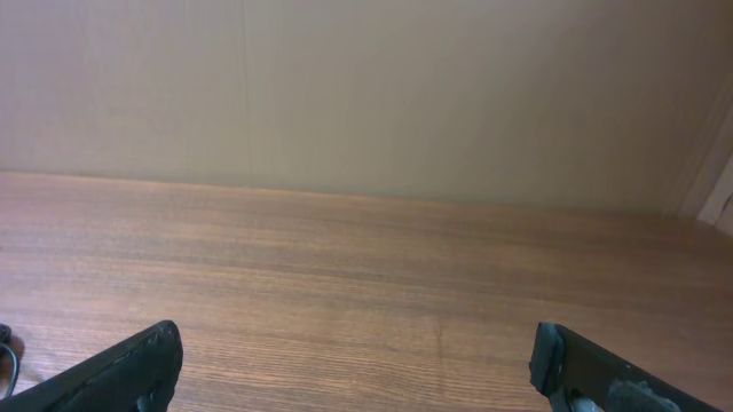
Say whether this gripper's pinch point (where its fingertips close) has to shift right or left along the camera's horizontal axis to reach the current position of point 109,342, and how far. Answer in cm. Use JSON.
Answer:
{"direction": "left", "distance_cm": 22.3}

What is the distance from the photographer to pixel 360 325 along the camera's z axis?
14.15 inches

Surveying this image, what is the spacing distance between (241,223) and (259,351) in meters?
0.243

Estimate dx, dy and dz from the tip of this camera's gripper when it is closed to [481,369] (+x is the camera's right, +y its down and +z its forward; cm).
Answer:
(10.2, 10.7, 22.3)

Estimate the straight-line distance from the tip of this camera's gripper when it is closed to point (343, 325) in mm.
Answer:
277

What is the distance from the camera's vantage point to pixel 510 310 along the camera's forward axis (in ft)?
1.272

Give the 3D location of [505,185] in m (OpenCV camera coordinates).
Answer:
(0.243, -0.032, 0.632)

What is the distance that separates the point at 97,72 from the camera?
1.932 feet

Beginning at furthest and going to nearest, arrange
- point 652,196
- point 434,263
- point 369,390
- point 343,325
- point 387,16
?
point 652,196 → point 387,16 → point 434,263 → point 343,325 → point 369,390

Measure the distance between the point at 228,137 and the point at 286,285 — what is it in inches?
12.90

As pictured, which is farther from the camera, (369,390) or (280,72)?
(280,72)

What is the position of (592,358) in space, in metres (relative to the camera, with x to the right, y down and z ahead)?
(0.046, 0.031, 0.074)

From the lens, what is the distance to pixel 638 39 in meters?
0.525

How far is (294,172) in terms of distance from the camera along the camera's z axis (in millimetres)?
644

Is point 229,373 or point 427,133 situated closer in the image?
point 229,373

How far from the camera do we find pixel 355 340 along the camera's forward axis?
341mm

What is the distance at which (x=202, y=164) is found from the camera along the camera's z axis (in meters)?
0.647

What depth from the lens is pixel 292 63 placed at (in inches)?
22.32

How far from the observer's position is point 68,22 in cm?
55.9

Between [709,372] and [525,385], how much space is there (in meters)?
0.173

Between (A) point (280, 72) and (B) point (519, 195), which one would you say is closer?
(A) point (280, 72)

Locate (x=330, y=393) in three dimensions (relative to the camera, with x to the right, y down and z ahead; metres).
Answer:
(-0.025, 0.148, 0.290)

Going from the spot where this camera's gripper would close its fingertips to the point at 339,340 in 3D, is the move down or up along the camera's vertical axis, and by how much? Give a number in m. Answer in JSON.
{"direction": "down", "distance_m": 0.089}

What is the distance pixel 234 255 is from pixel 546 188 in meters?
0.510

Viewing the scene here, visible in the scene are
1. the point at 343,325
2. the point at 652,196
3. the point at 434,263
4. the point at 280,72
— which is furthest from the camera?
the point at 652,196

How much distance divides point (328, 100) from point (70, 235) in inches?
15.73

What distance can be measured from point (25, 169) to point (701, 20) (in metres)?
1.109
